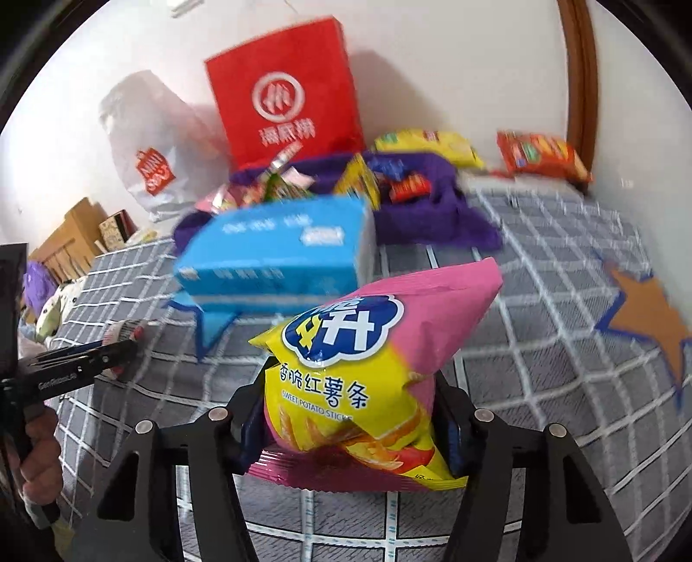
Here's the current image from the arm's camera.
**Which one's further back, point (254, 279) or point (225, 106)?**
Point (225, 106).

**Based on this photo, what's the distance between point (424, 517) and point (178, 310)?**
0.266 m.

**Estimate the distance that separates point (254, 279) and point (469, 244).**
0.187 m.

